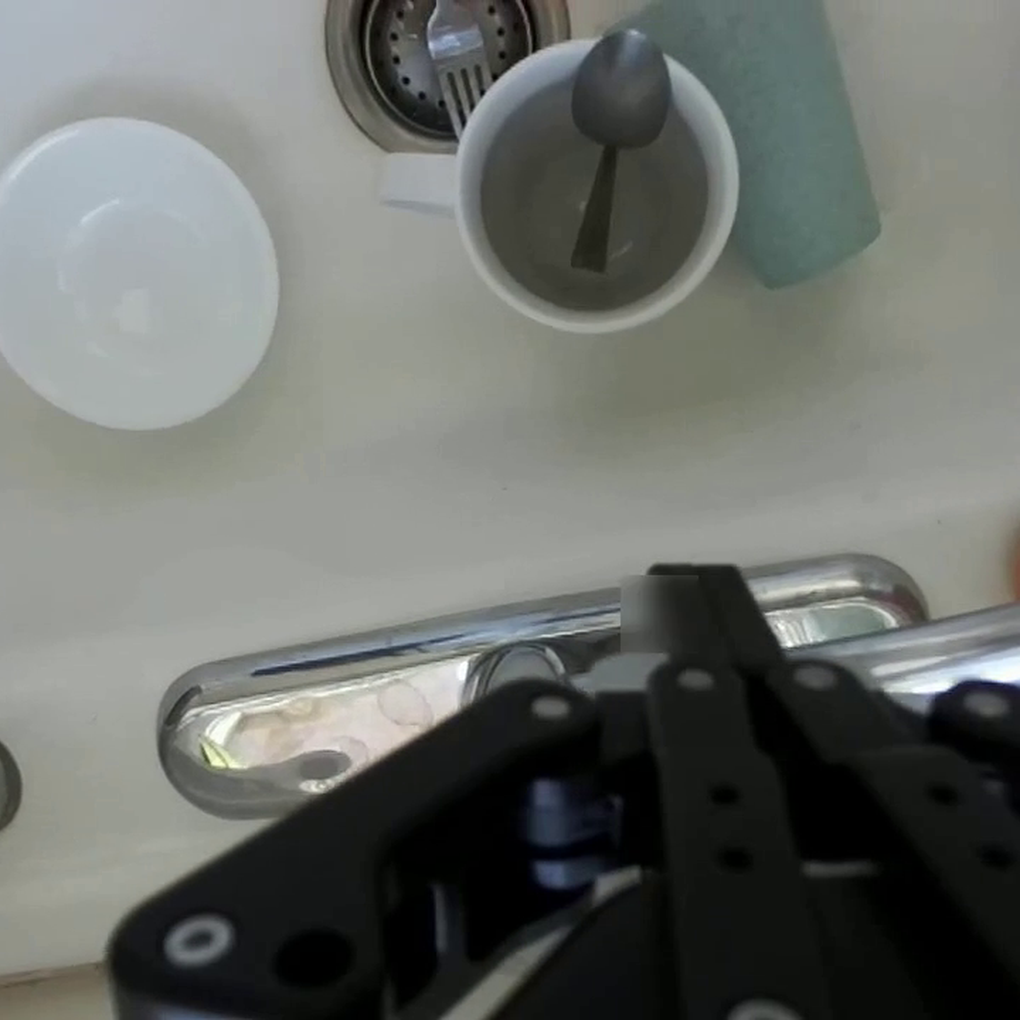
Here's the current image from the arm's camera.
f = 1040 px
Which half of the frame is the better place to drop a tool that must not touch the saucer @ (126, 274), left or right? right
Counting pixel columns from the left edge, does the green cup @ (779, 142) come after the middle column? yes
